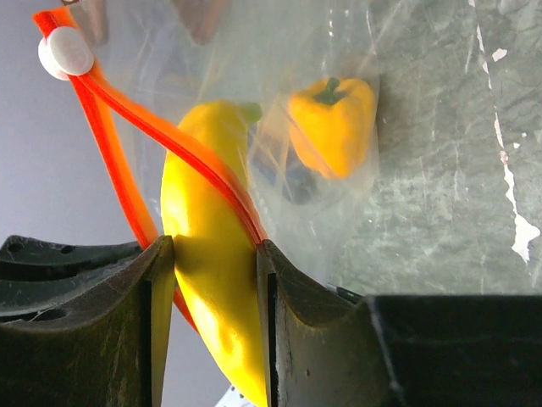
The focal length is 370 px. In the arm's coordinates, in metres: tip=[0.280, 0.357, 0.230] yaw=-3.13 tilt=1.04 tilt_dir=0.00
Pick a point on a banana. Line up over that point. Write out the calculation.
Banana: at (201, 222)
Going straight down, the gripper lands at: (217, 247)
Gap right in the picture ≈ -0.005 m
Gap up in the picture ≈ 0.013 m
Picture right, in the arm's axes = (cos(yaw), sin(yaw)) = (cos(-3.13), sin(-3.13)) = (-1.000, -0.012)
Picture up, in the arm's axes = (-sin(yaw), cos(yaw)) = (0.012, -1.000)
Move = gap right · picture right + gap up · picture up = -0.005 · (-1.000, -0.012) + 0.013 · (0.012, -1.000) = (0.005, -0.013) m
Goal = tip + move = (0.280, 0.357) + (0.005, -0.013) = (0.285, 0.344) m
Distance to move = √(0.005² + (-0.013)²) = 0.014 m
Lined up before moving (within 0.02 m)? 0.014 < 0.02, so yes
